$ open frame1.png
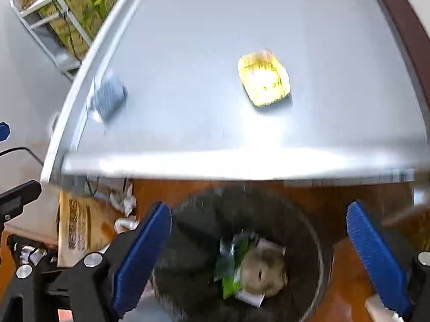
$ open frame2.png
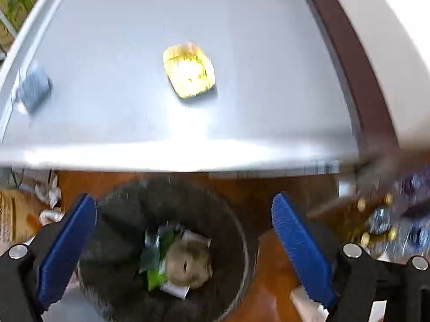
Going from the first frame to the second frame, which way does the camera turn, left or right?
right
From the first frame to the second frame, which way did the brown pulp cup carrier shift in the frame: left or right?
left
